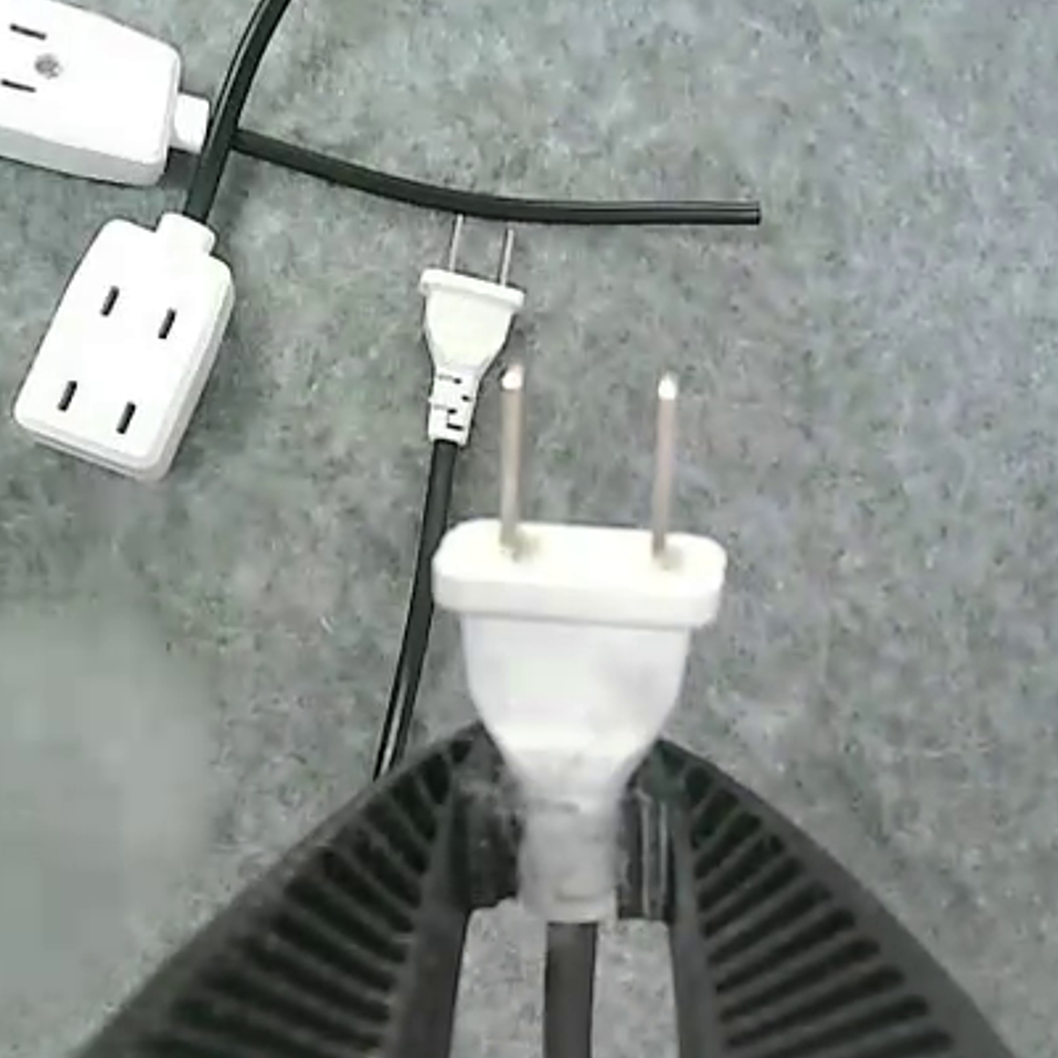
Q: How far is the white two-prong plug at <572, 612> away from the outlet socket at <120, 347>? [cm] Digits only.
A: 17.5
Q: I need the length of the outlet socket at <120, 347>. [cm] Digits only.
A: 5.6
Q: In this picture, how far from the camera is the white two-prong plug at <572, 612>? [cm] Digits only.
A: 11.4
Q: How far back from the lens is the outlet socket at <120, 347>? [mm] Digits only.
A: 247
